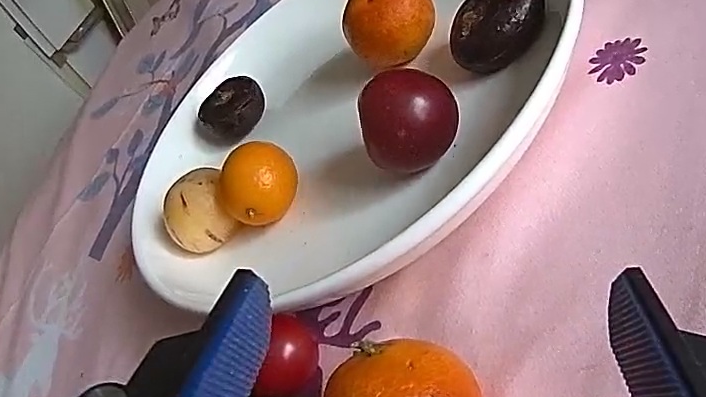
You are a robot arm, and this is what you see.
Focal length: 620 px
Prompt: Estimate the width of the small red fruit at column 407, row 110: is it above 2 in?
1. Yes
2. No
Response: 2

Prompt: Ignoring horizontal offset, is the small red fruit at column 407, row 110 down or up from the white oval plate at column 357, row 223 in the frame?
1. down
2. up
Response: 2

